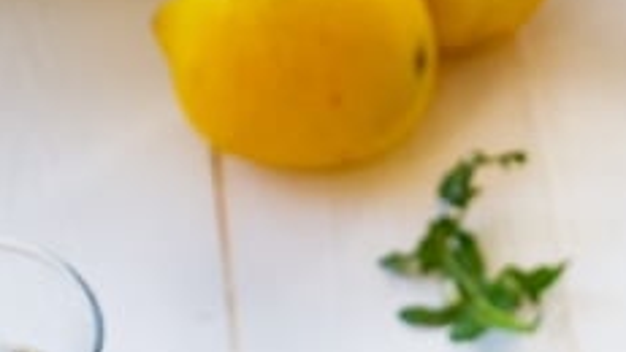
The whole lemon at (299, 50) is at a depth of 39.9in.
